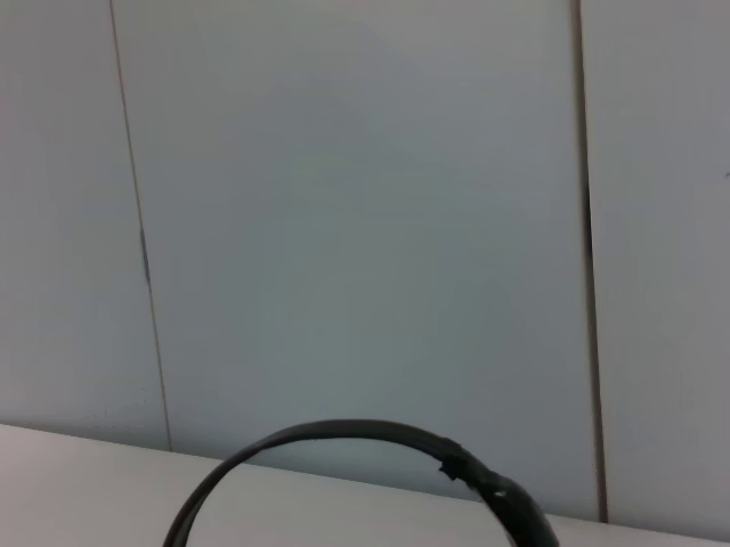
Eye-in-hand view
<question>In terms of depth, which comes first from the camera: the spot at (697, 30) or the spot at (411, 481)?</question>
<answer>spot at (697, 30)</answer>
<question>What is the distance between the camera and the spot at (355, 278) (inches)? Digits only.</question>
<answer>20.6</answer>
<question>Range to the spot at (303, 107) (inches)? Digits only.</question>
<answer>20.4</answer>
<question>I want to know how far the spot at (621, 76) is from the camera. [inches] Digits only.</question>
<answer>15.6</answer>
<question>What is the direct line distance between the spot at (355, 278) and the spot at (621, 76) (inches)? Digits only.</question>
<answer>9.1</answer>
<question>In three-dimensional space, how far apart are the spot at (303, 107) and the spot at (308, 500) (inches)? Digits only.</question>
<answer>11.5</answer>
